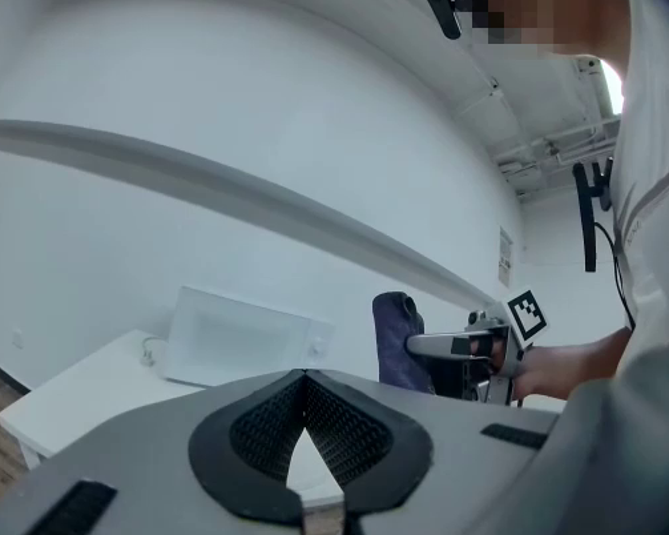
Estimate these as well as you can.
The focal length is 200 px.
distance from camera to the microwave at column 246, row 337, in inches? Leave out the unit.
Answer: 19
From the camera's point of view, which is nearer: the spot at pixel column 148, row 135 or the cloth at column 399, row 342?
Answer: cloth at column 399, row 342
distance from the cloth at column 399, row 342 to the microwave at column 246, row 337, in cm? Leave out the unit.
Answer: 39
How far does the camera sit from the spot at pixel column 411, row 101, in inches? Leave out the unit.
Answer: 50
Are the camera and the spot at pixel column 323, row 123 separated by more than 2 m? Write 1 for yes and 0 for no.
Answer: 0
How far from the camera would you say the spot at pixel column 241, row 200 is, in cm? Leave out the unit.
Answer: 86
